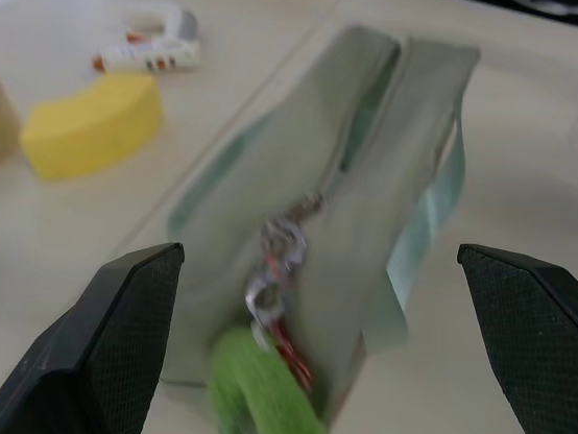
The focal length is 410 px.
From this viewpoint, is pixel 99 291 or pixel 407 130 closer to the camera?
pixel 99 291

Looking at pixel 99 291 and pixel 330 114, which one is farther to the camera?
pixel 330 114

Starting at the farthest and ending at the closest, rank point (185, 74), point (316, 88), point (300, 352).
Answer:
point (185, 74) > point (316, 88) > point (300, 352)

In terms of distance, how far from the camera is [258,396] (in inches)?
5.17

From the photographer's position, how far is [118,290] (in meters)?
0.069

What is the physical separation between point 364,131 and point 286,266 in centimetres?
9.2

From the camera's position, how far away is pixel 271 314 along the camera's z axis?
0.464ft

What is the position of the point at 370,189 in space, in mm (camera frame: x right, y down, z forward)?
(34, -11, 174)

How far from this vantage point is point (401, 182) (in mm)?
178

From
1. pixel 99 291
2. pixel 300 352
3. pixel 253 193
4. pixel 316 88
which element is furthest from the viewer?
pixel 316 88

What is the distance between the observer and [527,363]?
0.245 feet

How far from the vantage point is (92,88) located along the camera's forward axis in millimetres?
357

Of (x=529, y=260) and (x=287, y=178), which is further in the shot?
(x=287, y=178)

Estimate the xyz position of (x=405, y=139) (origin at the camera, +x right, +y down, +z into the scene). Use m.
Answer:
(0.055, -0.037, 0.197)

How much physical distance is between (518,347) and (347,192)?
10.4 centimetres

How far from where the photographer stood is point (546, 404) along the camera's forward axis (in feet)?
0.226

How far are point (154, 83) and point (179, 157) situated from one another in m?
0.070

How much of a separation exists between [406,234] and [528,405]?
0.100m

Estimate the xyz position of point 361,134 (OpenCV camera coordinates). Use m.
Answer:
(0.036, -0.041, 0.205)

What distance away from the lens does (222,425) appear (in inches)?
5.85

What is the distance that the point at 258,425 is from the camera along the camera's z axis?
0.128 meters

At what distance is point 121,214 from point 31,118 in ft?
0.345
